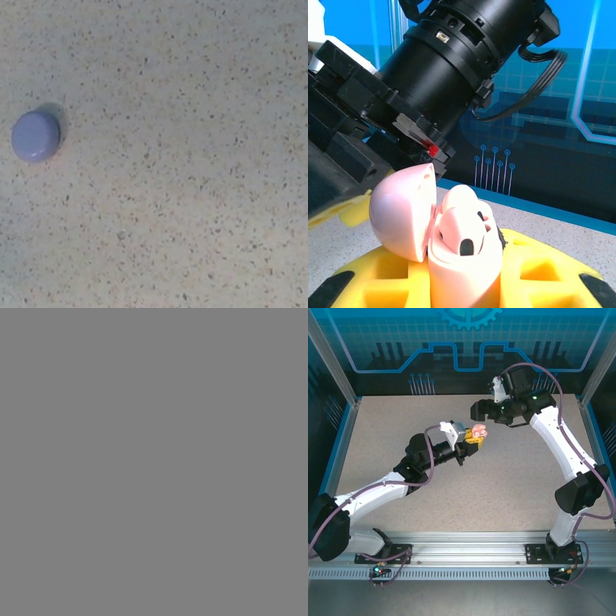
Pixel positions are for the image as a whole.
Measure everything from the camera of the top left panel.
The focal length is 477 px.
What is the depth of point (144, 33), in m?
0.419
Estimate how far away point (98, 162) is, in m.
0.425
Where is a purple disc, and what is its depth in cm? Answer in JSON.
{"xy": [35, 135], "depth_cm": 43.9}
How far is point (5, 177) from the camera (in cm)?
47.8
